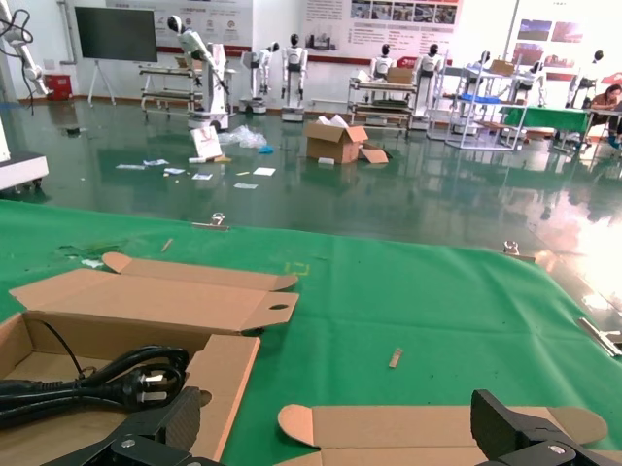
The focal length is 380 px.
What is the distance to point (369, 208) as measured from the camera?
10.232 feet

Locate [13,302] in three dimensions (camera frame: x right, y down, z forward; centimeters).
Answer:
(-38.8, 8.7, 48.7)

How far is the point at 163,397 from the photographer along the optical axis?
13.59 inches

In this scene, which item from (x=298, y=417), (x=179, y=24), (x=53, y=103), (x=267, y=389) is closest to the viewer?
(x=298, y=417)

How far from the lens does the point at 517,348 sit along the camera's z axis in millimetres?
477

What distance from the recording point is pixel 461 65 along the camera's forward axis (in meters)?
5.426

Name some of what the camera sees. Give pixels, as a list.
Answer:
- cable (106,378)

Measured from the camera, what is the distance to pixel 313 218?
2.821 meters

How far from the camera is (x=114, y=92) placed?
577.5cm

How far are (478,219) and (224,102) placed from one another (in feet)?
11.918

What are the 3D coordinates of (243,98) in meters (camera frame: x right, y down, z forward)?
(-1.070, -2.110, 5.839)

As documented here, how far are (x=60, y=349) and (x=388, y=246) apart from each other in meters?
0.537

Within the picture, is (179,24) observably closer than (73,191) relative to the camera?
No

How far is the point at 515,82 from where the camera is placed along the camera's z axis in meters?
5.001

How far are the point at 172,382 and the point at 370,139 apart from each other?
5.132 meters

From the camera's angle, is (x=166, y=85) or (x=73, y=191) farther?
(x=166, y=85)

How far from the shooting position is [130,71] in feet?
18.564

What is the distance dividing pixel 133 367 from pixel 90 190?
9.957 feet
